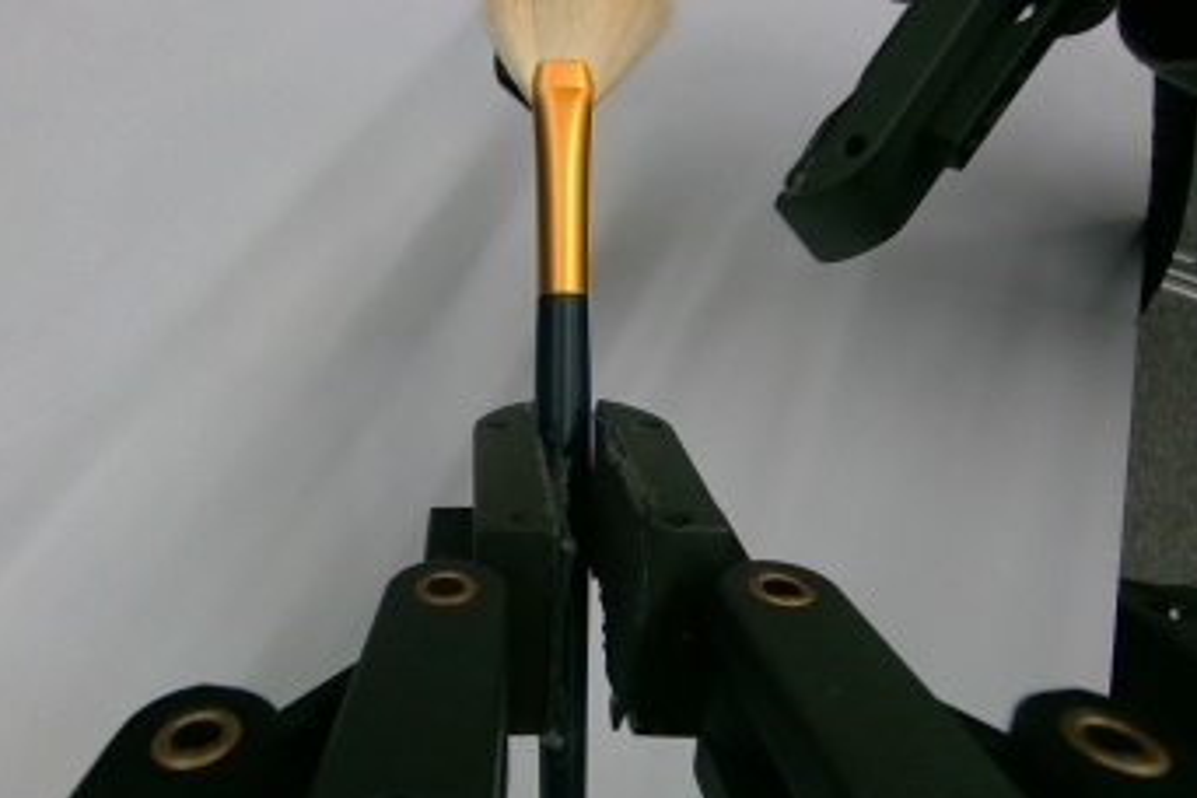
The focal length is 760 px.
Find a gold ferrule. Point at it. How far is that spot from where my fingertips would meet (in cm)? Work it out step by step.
Where the fingertips would meet: at (565, 470), depth ≈ 11.4 cm
Gold ferrule: at (558, 82), depth ≈ 9.5 cm
Forward = object depth - fingertip depth = 9.5 - 11.4 = -1.9 cm
Right of the fingertips ≈ -0.2 cm
Down from the fingertips ≈ -5.0 cm
Total distance = √(forward² + right² + down²) = √((-1.9)² + (-0.2)² + (-5.0)²) = 5.4 cm
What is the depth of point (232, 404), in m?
0.23
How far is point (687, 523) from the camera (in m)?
0.07
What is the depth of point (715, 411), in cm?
23.7
